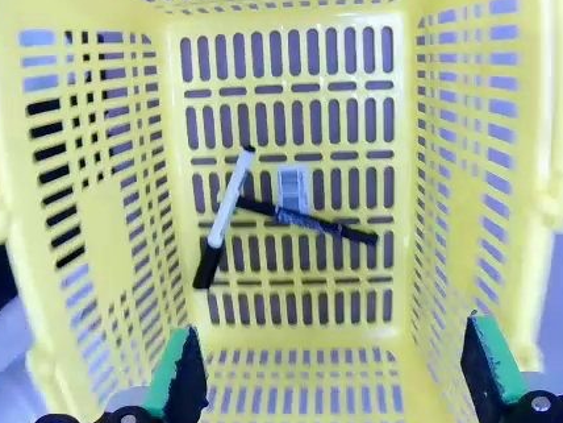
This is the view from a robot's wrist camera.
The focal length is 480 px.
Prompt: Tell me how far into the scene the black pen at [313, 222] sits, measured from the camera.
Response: That's 36.9cm.

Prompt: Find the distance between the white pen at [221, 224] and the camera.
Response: Close to 36.6cm.

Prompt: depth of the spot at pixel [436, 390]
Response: That's 32.9cm.

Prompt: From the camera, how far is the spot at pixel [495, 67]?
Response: Roughly 20.4cm from the viewpoint.

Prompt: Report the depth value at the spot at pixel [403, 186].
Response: It's about 36.5cm away.

